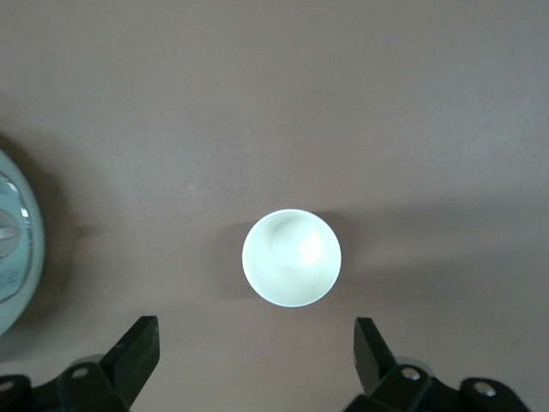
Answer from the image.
Between point [7, 221] and point [21, 56], which is at greater depth?
Point [21, 56].
Determine the distance from the point at [292, 257] to point [407, 302]. Round it.
13 cm.
From the camera, how far is point [407, 302]? Round it.
34 cm.
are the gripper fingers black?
yes, they're black
Please tell me the depth of point [153, 137] as seen from the camera. Round it.
34 cm.
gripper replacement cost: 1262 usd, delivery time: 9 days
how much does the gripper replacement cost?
the gripper replacement costs 1262 usd.
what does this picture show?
a round white object sits on a plain greyish surface, with two black gripper fingers at the bottom and part of a pale green rounded object at the left edge.
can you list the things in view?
round white object, pale green rounded object, two black gripper fingers, greyish surface
